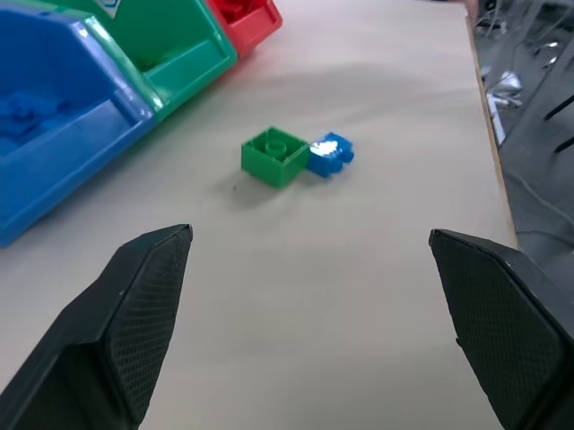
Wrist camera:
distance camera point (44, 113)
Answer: The camera is 212 millimeters from point (44, 113).
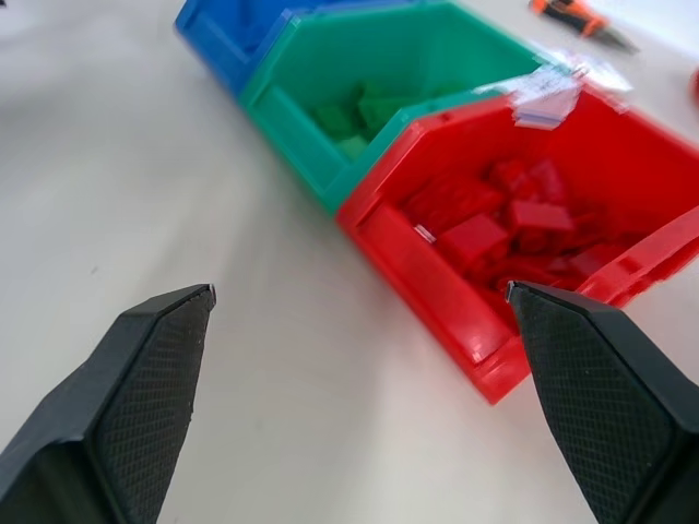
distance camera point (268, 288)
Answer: The camera is 236 millimeters from point (268, 288).
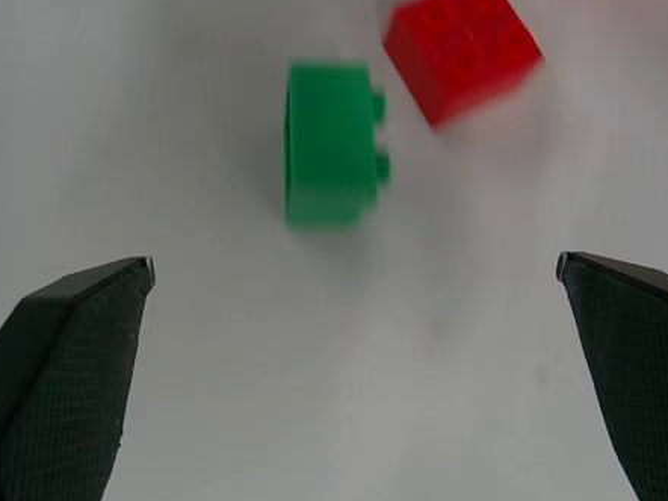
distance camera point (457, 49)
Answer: The camera is 166 millimeters from point (457, 49).
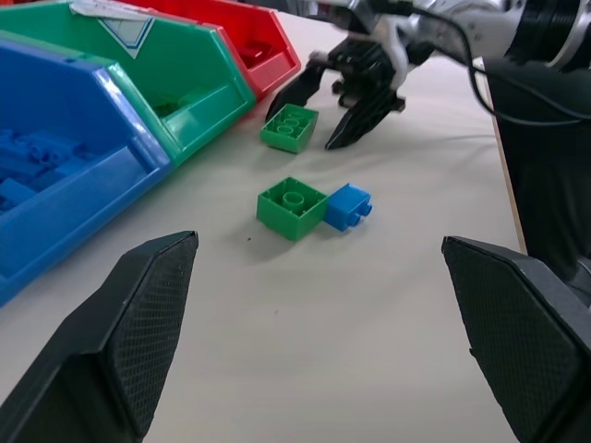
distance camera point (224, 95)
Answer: The camera is 289 millimeters from point (224, 95).
